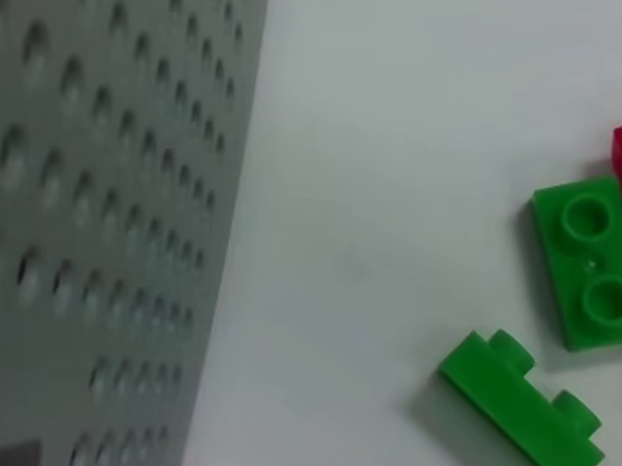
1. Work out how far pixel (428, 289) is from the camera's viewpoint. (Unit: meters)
About 0.205 m.
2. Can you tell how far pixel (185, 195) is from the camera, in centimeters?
About 15.8 cm.
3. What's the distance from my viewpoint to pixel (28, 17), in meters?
About 0.093 m.
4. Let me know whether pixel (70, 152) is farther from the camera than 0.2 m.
No.
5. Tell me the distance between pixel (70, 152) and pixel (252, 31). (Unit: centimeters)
About 8.6 cm.
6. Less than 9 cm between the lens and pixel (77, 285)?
No.
